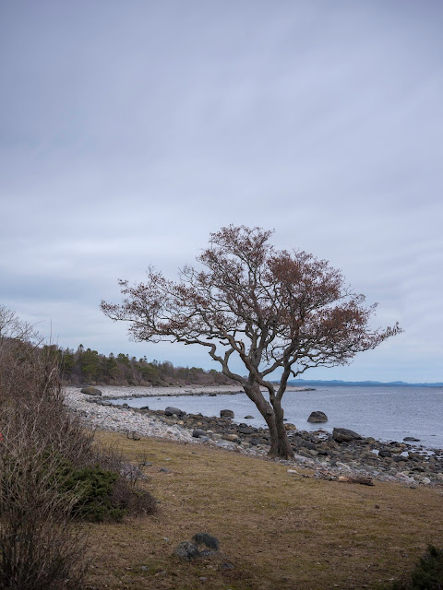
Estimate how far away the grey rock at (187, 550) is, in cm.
636.3
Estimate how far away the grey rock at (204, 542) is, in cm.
677.0
